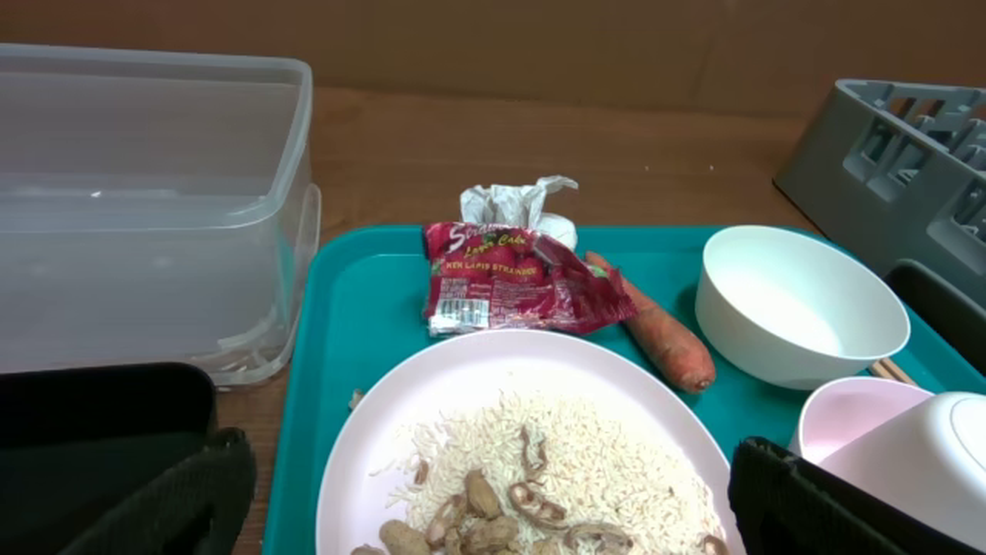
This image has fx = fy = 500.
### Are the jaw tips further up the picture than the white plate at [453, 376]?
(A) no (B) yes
A

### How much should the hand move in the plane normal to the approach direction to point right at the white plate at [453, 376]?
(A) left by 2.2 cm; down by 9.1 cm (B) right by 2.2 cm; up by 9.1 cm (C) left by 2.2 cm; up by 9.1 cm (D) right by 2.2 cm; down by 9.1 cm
A

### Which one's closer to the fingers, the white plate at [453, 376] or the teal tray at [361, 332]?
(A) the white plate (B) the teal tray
A

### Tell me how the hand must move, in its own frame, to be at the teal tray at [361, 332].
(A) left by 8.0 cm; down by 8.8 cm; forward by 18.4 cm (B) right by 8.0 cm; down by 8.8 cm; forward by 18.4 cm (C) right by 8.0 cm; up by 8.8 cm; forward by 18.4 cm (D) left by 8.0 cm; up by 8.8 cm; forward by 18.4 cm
A

